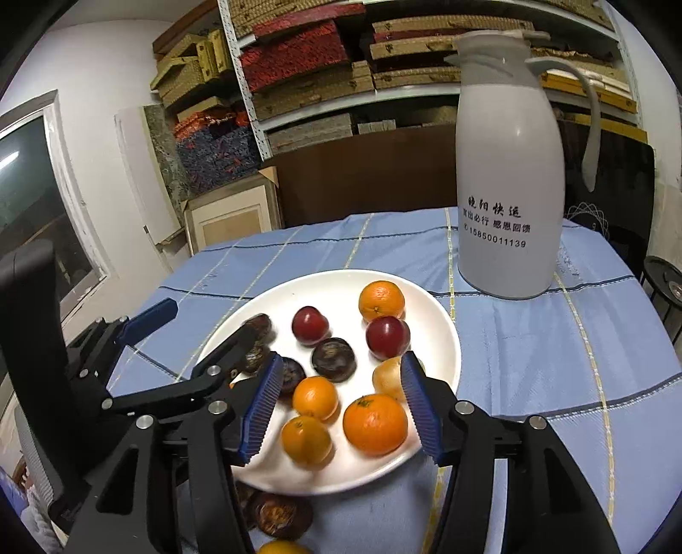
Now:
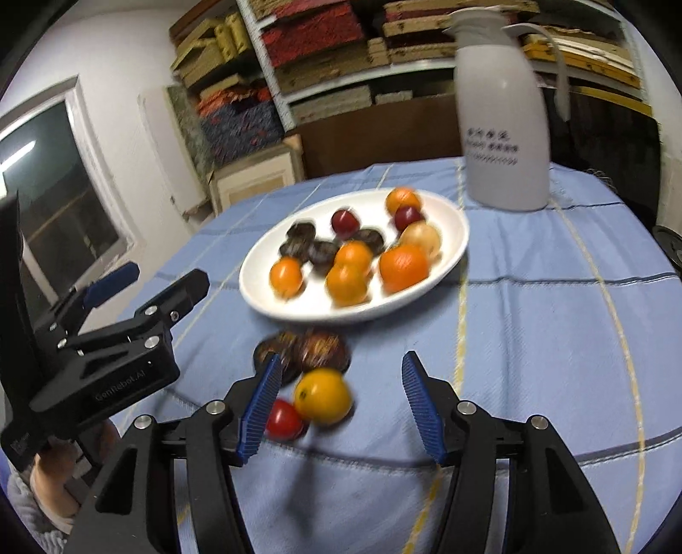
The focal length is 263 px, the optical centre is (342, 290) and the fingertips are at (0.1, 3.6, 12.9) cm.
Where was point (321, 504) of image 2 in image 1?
out of view
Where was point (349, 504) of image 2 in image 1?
out of view
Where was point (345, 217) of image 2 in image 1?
[310, 321]
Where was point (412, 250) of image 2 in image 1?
[387, 403]
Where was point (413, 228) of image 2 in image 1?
[390, 367]
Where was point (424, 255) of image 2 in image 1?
[401, 407]
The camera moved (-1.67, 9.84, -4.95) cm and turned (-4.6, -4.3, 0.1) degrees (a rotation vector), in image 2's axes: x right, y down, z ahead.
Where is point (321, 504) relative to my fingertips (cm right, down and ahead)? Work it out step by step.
Match in image 1: out of view, so can't triangulate
Depth by eye ≈ 11.8 cm
Right of the camera ≈ -1.3 cm
Down from the camera ≈ 12.8 cm
Offset = (right, down, depth) − fingertips = (-1.3, 12.8, 11.8) − (0.1, 3.6, 12.9) = (-1.4, 9.2, -1.1) cm
Between the fingers? no
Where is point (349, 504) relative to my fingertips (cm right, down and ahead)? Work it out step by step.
Match in image 1: out of view, so can't triangulate
Depth by eye ≈ 11.5 cm
Right of the camera ≈ 0.4 cm
Down from the camera ≈ 12.5 cm
Offset = (right, down, depth) − fingertips = (0.4, 12.5, 11.5) − (0.1, 3.6, 12.9) = (0.3, 8.9, -1.4) cm
Between the fingers? no
